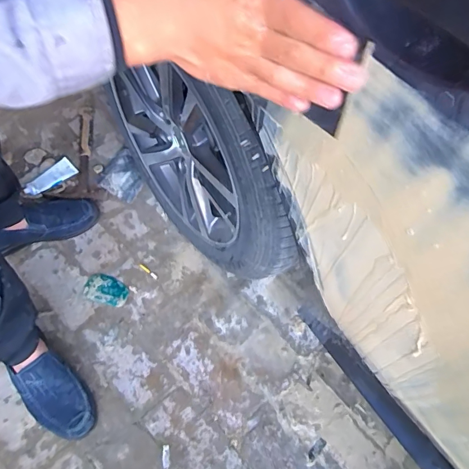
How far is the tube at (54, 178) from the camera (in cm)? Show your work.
Opposite edges: (27, 195), (72, 163)
Physical span ~ 14.3 cm
Span in pixels = sqrt((72 - 27)**2 + (195 - 163)**2) = 55 px
Focal length ~ 430 px
Distance from the camera = focal length * physical span / span in pixels = 430 * 14.3 / 55 = 111.8 cm
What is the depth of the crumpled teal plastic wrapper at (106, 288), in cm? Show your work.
Opposite edges: (85, 283), (128, 295)
Physical span ~ 10.4 cm
Span in pixels = sqrt((128 - 85)**2 + (295 - 283)**2) = 45 px
Distance from the camera = focal length * physical span / span in pixels = 430 * 10.4 / 45 = 99.4 cm
